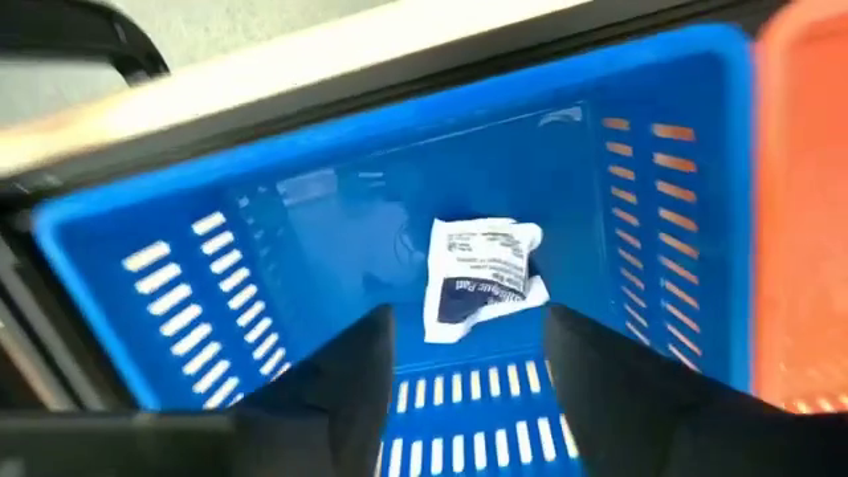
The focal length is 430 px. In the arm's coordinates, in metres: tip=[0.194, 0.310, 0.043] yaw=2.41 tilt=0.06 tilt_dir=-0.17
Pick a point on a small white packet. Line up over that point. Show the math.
Small white packet: at (484, 286)
Going straight down, the gripper lands at: (463, 259)
Error right in the picture ~ 0.007 m
Error up in the picture ~ -0.009 m
Picture right, in the arm's axes = (cos(yaw), sin(yaw)) = (cos(2.41), sin(2.41)) = (-0.744, 0.668)
Picture up, in the arm's axes = (-sin(yaw), cos(yaw)) = (-0.668, -0.744)
Move = error right * picture right + error up * picture up = 0.007 * (-0.744, 0.668) + (-0.009) * (-0.668, -0.744) = (0.001, 0.011) m
Goal = tip + move = (0.194, 0.310) + (0.001, 0.011) = (0.195, 0.321) m
Distance to move = sqrt(0.001**2 + 0.011**2) = 0.011 m
Lined up already (within 0.02 m)? 0.011 < 0.02, so yes
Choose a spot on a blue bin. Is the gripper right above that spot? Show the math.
Blue bin: at (225, 256)
Going straight down, the gripper lands at: (463, 259)
Error right in the picture ~ -0.081 m
Error up in the picture ~ 0.002 m
Picture right, in the arm's axes = (cos(yaw), sin(yaw)) = (cos(2.41), sin(2.41)) = (-0.744, 0.668)
Picture up, in the arm's axes = (-sin(yaw), cos(yaw)) = (-0.668, -0.744)
Move = error right * picture right + error up * picture up = -0.081 * (-0.744, 0.668) + 0.002 * (-0.668, -0.744) = (0.059, -0.056) m
Goal = tip + move = (0.194, 0.310) + (0.059, -0.056) = (0.253, 0.254) m
Distance to move = sqrt(0.059**2 + (-0.056)**2) = 0.081 m
Lined up (within 0.02 m)? 0.081 >= 0.02, so no
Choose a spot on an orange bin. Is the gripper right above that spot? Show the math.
Orange bin: at (802, 48)
Going straight down, the gripper lands at: (463, 259)
Error right in the picture ~ 0.055 m
Error up in the picture ~ 0.061 m
Picture right, in the arm's axes = (cos(yaw), sin(yaw)) = (cos(2.41), sin(2.41)) = (-0.744, 0.668)
Picture up, in the arm's axes = (-sin(yaw), cos(yaw)) = (-0.668, -0.744)
Move = error right * picture right + error up * picture up = 0.055 * (-0.744, 0.668) + 0.061 * (-0.668, -0.744) = (-0.082, -0.009) m
Goal = tip + move = (0.194, 0.310) + (-0.082, -0.009) = (0.112, 0.301) m
Distance to move = sqrt((-0.082)**2 + (-0.009)**2) = 0.082 m
Lined up (within 0.02 m)? 0.082 >= 0.02, so no
